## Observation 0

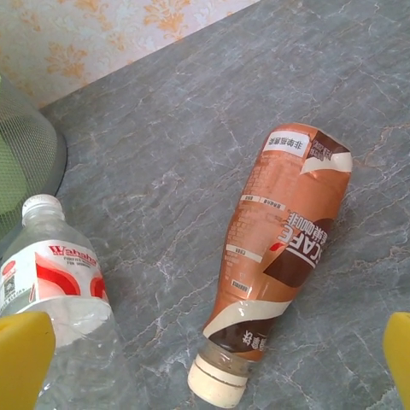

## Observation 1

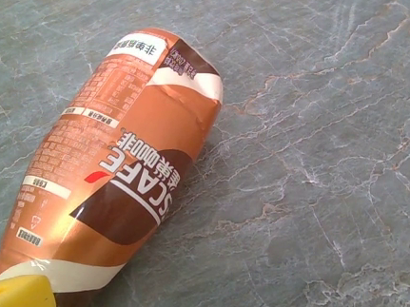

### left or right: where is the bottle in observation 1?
left

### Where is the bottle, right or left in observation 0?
right

